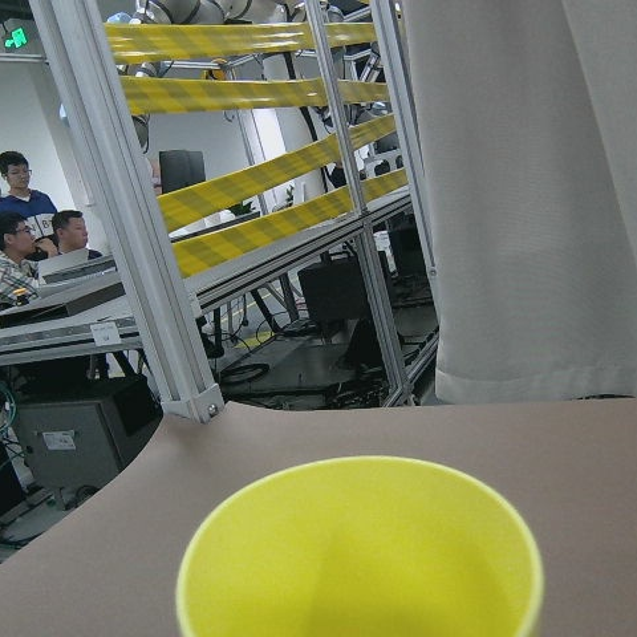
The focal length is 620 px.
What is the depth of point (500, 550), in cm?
15.9
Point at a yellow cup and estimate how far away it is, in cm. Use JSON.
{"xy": [345, 580], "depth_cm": 19.0}
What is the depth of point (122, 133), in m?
0.416
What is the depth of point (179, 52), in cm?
153.0
